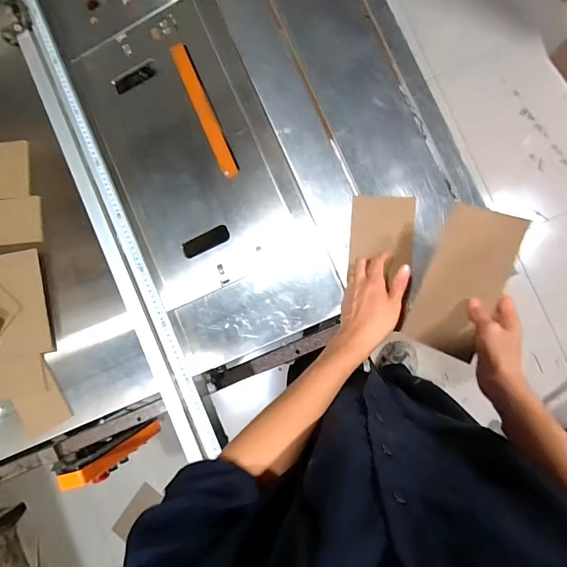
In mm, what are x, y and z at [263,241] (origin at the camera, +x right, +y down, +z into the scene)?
(-35, -72, 664)

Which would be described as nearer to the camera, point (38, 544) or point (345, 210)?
point (345, 210)

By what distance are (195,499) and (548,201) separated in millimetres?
1414

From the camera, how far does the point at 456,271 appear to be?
526 mm

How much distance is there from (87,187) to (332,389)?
0.55 meters

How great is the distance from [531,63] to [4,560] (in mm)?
2512

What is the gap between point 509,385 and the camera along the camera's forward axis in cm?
43.4

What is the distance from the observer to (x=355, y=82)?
0.64 metres

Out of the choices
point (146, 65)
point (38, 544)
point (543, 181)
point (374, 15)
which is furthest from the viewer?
point (38, 544)

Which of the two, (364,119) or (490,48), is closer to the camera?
(364,119)

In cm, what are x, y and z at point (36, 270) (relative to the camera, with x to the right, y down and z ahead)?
(-45.4, -2.4, 71.8)

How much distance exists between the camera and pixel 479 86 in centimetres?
134.0

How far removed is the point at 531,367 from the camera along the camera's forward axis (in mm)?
1283

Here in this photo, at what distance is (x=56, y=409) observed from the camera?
73.3 centimetres

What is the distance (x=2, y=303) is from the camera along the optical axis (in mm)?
711

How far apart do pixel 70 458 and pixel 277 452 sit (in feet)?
2.09

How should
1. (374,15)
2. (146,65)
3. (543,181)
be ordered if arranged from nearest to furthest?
(374,15), (146,65), (543,181)

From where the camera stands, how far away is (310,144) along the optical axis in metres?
0.65

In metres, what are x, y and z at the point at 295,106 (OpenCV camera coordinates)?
(0.020, -0.292, 0.644)

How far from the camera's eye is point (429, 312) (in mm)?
535

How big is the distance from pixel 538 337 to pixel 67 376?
4.461ft

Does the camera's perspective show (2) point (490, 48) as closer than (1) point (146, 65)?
No

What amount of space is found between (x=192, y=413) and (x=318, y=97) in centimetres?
55.6
